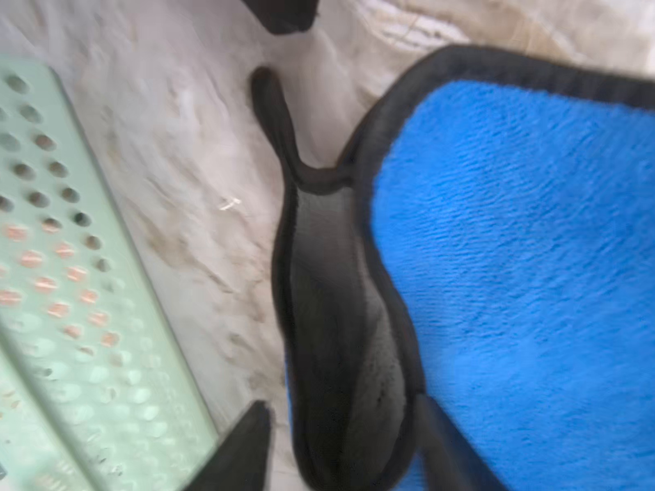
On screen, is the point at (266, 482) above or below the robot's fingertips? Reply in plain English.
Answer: In the image, the point at (266, 482) is below the robot's fingertips.
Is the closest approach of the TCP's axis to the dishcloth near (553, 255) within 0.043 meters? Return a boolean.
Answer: False
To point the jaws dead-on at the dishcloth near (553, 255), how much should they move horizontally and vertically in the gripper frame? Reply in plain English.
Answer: To center the dishcloth near (553, 255) on the tool axis, the gripper moves 2.4 inches to the right and 2.0 inches up.
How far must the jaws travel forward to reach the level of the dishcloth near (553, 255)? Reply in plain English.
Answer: The forward offset of the dishcloth near (553, 255) from the gripper's fingertips along the tool axis is 0.4 inches.
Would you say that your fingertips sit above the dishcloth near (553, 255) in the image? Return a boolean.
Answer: False.
